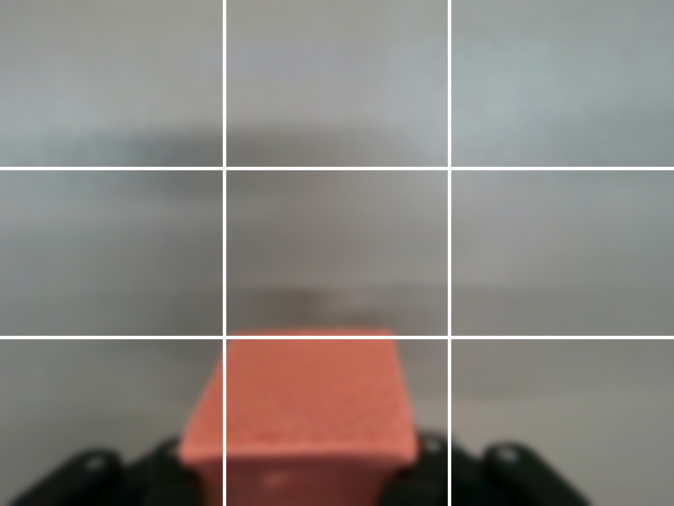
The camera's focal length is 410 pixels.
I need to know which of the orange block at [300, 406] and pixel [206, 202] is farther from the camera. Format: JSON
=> {"estimate": "pixel [206, 202]"}
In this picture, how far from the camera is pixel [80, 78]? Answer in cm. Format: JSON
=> {"estimate_cm": 19.1}
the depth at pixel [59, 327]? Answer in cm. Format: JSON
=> {"estimate_cm": 22.5}
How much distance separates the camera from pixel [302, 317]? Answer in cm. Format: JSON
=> {"estimate_cm": 21.8}
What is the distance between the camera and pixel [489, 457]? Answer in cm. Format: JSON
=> {"estimate_cm": 10.5}
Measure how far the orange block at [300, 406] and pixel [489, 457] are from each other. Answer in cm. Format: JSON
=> {"estimate_cm": 5.1}
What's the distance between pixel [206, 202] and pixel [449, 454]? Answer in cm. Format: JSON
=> {"estimate_cm": 15.7}
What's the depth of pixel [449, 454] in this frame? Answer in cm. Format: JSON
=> {"estimate_cm": 10.9}
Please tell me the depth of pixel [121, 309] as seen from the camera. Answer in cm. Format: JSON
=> {"estimate_cm": 22.1}
